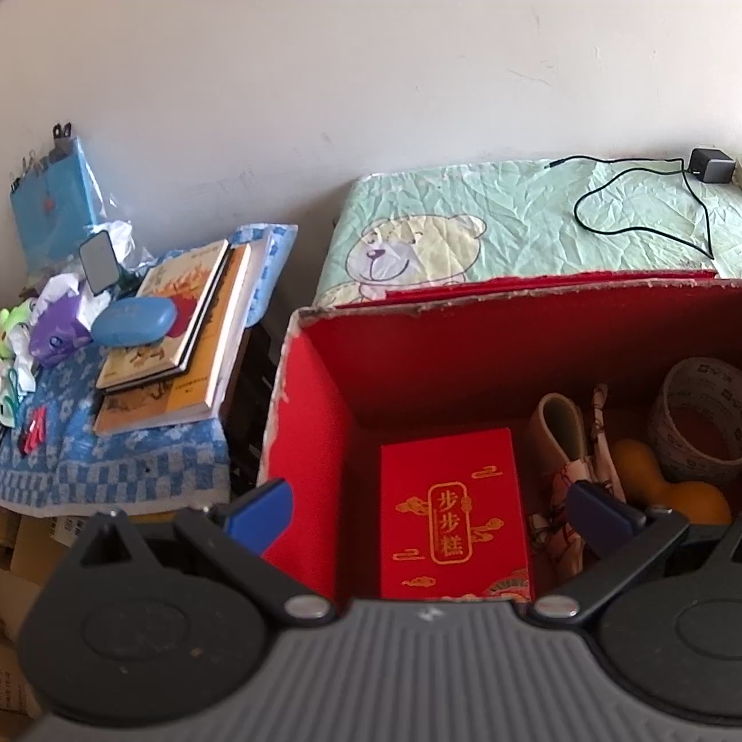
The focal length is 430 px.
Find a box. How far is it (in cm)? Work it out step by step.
Pixel: (450, 519)
Endpoints: (380, 514), (522, 514)
Span in pixels = 522 − 380 = 142 px
Real span ≈ 8.0 cm
Depth = focal length × real span / span in pixels = 430 × 8.0 / 142 = 24.2 cm
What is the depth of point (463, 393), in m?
0.282
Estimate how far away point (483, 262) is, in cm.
41.9
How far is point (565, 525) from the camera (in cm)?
22.3
